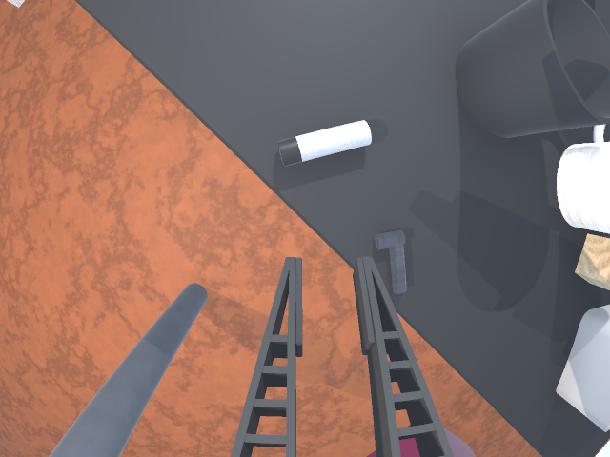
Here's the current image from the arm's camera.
Operator: please estimate depth for the mug at column 531, row 72
Robot: 4.2 inches
Operator: Estimate depth: the battery at column 324, row 142.
Robot: 6.1 inches
Operator: At what distance from the camera does the hex key at column 396, row 257 appear?
Robot: 6.8 inches
Operator: Please tell me the depth of the block at column 595, row 261 as seen from the camera.
Robot: 7.1 inches
Operator: Which has more distance from the camera: the spot at pixel column 535, row 9 or the spot at pixel column 319, row 224?
Robot: the spot at pixel column 319, row 224
Operator: Could you figure out which of the spot at pixel column 310, row 303 and the spot at pixel column 460, row 295 is farther away?
Robot: the spot at pixel column 310, row 303
Operator: closer one? the spot at pixel column 168, row 263 / the spot at pixel column 561, row 306
Robot: the spot at pixel column 561, row 306
